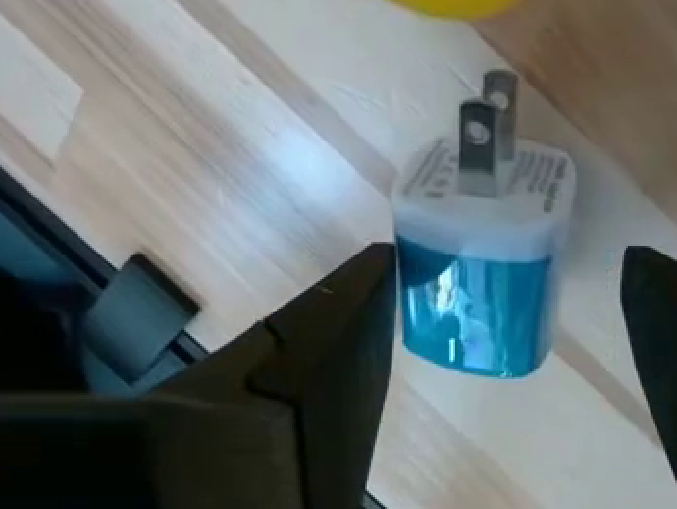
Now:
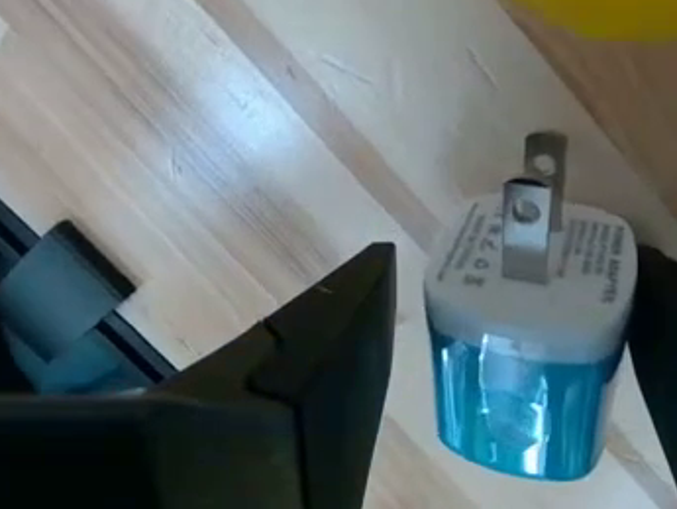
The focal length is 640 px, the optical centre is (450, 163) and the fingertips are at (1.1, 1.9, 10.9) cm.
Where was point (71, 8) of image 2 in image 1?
[132, 67]
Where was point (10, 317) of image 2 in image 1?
[95, 342]
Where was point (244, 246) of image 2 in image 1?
[294, 264]
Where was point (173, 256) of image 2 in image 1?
[232, 277]
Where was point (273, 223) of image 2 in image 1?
[316, 239]
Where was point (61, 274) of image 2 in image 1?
[137, 300]
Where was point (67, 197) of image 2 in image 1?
[139, 232]
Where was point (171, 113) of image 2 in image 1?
[219, 148]
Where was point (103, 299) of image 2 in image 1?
[173, 321]
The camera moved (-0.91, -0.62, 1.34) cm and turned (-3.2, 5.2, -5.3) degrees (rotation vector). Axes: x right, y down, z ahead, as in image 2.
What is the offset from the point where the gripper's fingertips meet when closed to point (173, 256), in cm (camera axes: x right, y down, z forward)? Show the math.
Match in image 1: (232, 277)
Lens distortion: small
Without the rotation = (232, 277) rotated by (3.2, -5.2, 5.3) degrees = (159, 220)
Disparity in y = 220 - 256 = -36 px
Pixels from centre = 220 - 163 = 57 px
Depth = (focal length * move down - pixels from centre * move ahead) / disparity = (640 * (-0.62) - 57 * 1.34) / (-36) = (-396.8 - 76.38) / (-36) = -473.18 / (-36) = 13.1 cm
Right of the camera = (x - centre x) * depth / focal length = (173 - 450) * 13.1 / 640 = -5.7 cm
Down from the camera = (y - centre y) * depth / focal length = (256 - 163) * 13.1 / 640 = 1.9 cm
From the fingertips = (right, down, depth) - fingertips = (-5.7, 1.9, 13.1) - (1.1, 1.9, 10.9) = (-6.8, 0.0, 2.2) cm
If I closed now, would that point be between the fingertips? no
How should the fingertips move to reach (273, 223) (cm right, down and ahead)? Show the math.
Match in image 1: (316, 239)
Lens distortion: small
Without the rotation = (316, 239) rotated by (3.2, -5.2, 5.3) degrees = (250, 189)
Disparity in y = 189 - 223 = -34 px
Pixels from centre = 189 - 163 = 26 px
Depth = (focal length * move down - pixels from centre * move ahead) / disparity = (640 * (-0.62) - 26 * 1.34) / (-34) = (-396.8 - 34.84) / (-34) = -431.64 / (-34) = 12.7 cm
Right of the camera = (x - centre x) * depth / focal length = (273 - 450) * 12.7 / 640 = -3.5 cm
Down from the camera = (y - centre y) * depth / focal length = (223 - 163) * 12.7 / 640 = 1.2 cm
From the fingertips = (right, down, depth) - fingertips = (-3.5, 1.2, 12.7) - (1.1, 1.9, 10.9) = (-4.6, -0.7, 1.8) cm
If I closed now, would that point be between the fingertips? no
